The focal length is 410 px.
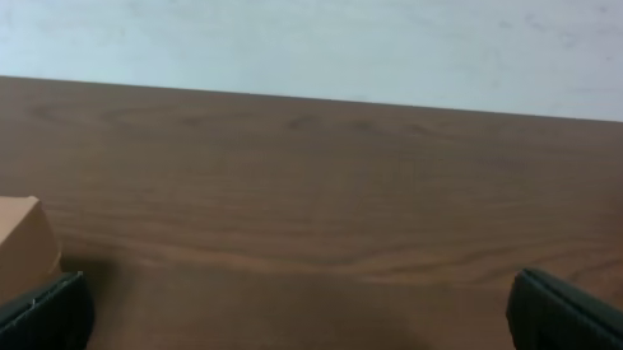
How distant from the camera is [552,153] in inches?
21.41

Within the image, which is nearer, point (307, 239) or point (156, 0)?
point (307, 239)

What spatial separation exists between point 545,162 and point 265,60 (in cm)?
38.3

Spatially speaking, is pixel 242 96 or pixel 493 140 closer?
pixel 493 140

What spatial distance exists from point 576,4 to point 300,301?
21.12 inches

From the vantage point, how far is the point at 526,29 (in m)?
0.566

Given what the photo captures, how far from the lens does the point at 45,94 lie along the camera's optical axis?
1.748ft

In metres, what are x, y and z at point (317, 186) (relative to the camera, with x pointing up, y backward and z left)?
(-0.011, -0.426, -0.006)

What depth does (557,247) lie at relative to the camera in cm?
38.6

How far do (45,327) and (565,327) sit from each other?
9.7 cm

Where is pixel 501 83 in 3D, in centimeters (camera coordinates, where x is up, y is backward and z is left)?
(13.4, -60.8, -27.5)

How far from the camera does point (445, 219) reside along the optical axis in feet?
1.326

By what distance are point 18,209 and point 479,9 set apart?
1.837 feet

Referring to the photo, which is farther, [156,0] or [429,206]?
[156,0]

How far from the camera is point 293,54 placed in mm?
567

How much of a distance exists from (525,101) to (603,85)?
0.358 feet

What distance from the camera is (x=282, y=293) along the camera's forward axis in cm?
30.9

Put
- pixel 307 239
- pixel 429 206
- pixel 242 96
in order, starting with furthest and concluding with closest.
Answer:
pixel 242 96 > pixel 429 206 > pixel 307 239

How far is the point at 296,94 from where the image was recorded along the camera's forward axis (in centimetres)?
60.3

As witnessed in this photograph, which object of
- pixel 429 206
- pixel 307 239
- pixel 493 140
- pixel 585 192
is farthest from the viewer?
pixel 493 140

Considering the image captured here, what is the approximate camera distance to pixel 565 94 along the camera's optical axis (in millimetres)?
621

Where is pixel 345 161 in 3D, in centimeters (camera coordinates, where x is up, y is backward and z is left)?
(1.7, -47.5, -3.8)

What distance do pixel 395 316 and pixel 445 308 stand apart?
40 millimetres
